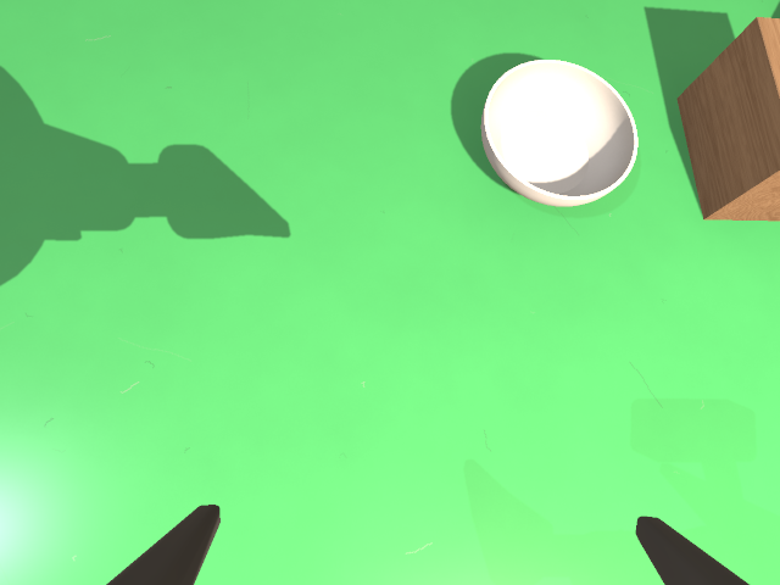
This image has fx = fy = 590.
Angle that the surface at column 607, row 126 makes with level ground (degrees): 59
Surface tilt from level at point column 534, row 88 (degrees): 55
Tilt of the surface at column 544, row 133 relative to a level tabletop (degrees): 0
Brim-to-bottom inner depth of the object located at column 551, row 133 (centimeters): 2.6
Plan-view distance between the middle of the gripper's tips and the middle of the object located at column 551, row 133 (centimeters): 22.5
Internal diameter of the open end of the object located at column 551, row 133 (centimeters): 8.5
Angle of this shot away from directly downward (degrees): 19
